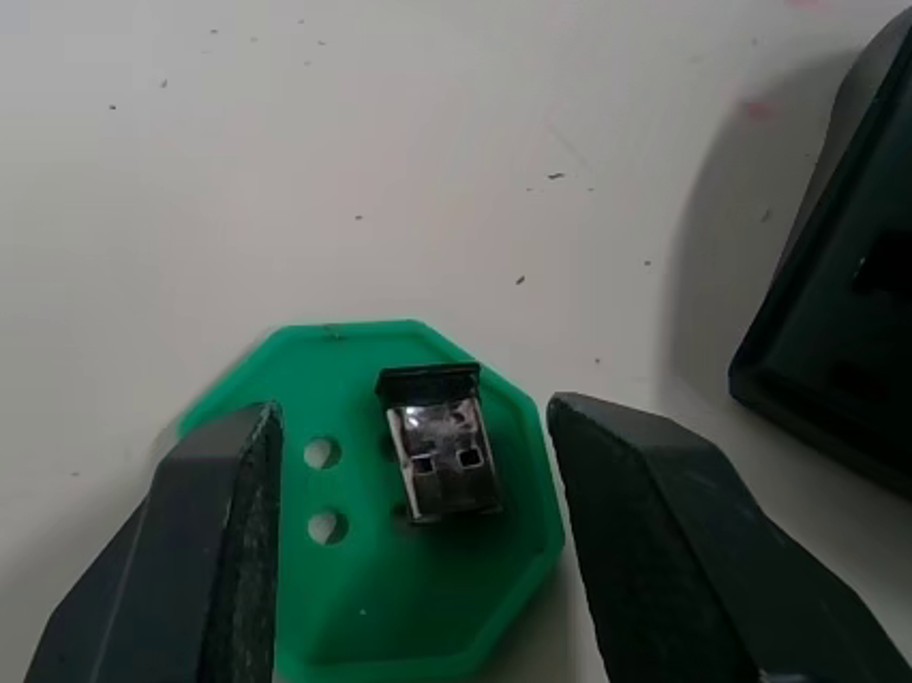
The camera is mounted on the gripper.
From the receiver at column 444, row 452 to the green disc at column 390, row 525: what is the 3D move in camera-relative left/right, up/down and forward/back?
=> 0.3 in to the left / 0.3 in down / 0.1 in back.
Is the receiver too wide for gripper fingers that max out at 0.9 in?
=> No.
